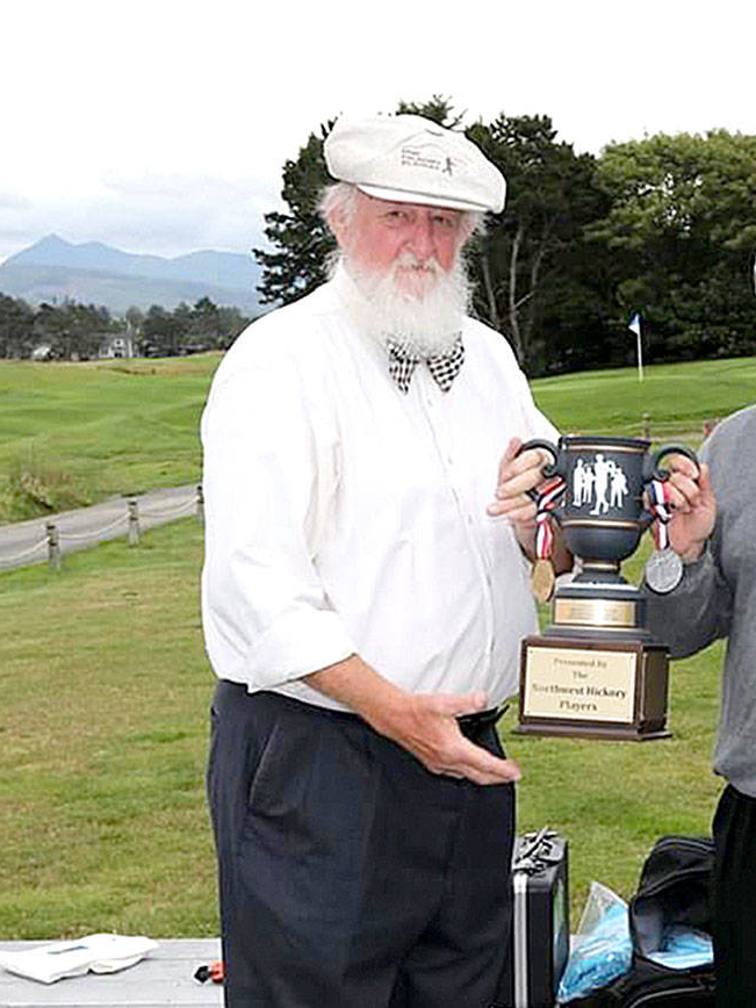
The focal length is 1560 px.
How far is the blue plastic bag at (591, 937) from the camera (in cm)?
358.6
